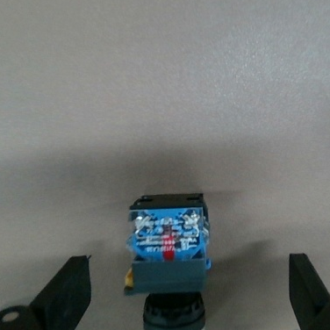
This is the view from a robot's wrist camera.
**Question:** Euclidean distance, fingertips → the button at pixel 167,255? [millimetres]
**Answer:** 25 mm

